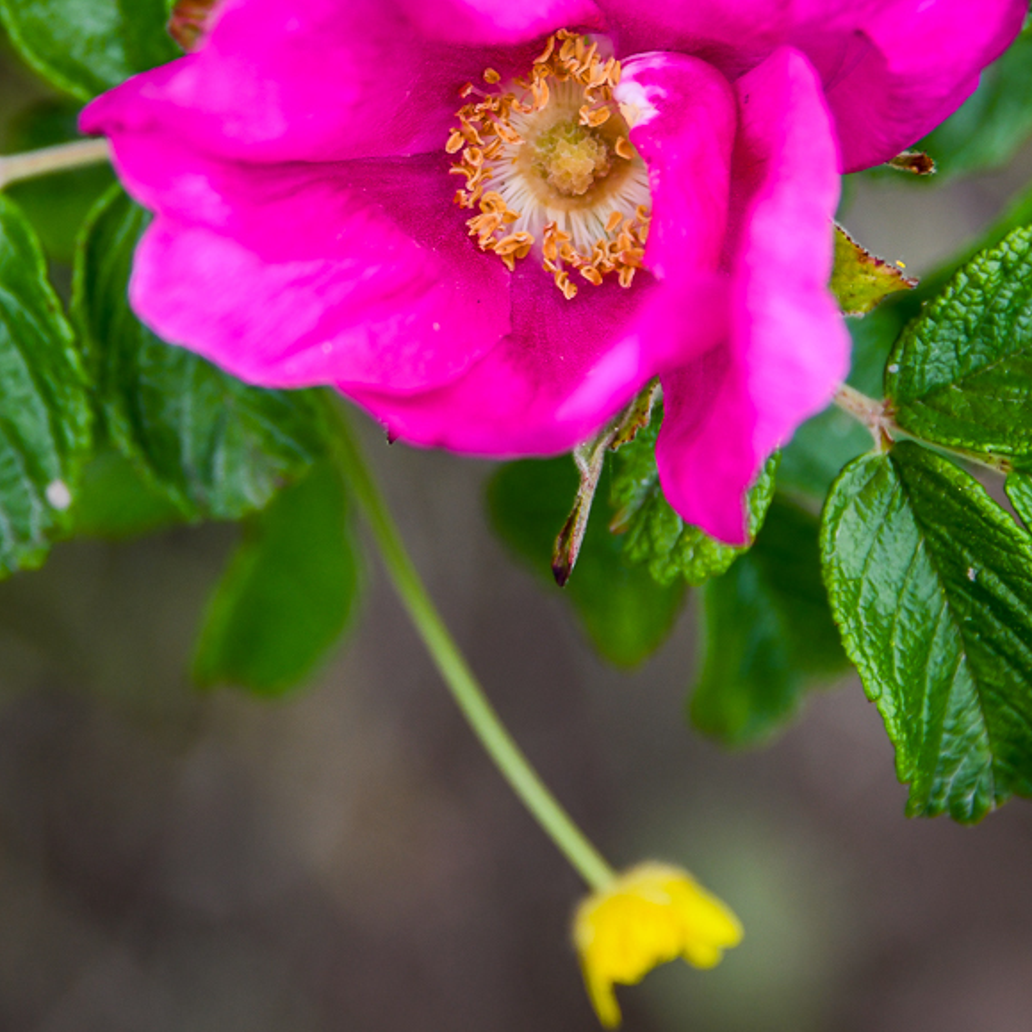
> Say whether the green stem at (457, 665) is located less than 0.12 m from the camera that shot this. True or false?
False.
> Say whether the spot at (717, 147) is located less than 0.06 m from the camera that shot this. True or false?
False.
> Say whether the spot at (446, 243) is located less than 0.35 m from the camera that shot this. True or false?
True.
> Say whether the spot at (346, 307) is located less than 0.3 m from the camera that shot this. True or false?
True.
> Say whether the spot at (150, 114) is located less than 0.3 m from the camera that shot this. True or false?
True.
